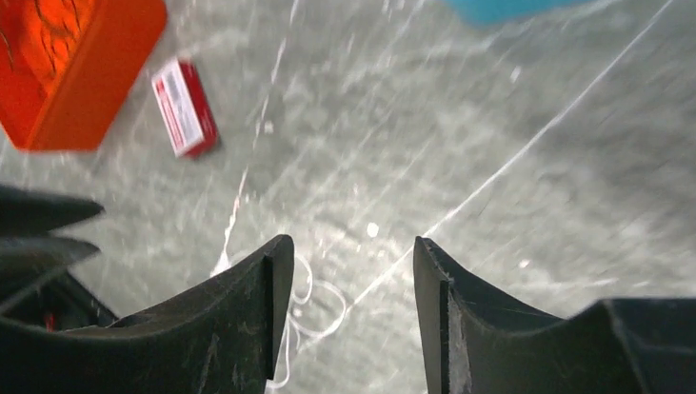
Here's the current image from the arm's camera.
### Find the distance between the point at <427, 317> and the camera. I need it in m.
0.111 meters.

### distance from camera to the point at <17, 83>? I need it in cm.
43.6 centimeters.

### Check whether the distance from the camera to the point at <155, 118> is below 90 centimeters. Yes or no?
Yes.

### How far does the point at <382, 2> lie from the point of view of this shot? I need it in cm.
26.0 centimeters.

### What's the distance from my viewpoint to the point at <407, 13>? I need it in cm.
25.3 centimeters.

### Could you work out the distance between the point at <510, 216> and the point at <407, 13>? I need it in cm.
13.9 centimeters.

